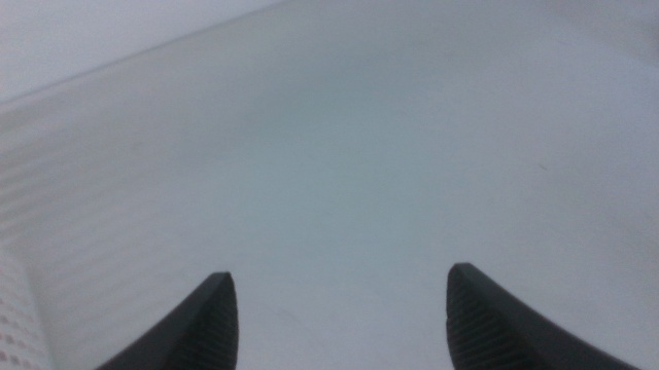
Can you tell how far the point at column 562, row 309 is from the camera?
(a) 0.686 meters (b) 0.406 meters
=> b
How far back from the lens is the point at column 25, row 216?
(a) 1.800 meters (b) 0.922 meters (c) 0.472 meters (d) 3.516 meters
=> c
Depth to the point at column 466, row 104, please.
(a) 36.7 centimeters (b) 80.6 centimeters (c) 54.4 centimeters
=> c
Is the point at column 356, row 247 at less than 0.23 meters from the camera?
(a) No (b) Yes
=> a
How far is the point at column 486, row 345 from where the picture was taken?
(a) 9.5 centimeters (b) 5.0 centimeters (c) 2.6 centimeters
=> a
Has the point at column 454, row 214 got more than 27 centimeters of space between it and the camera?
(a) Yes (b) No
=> a
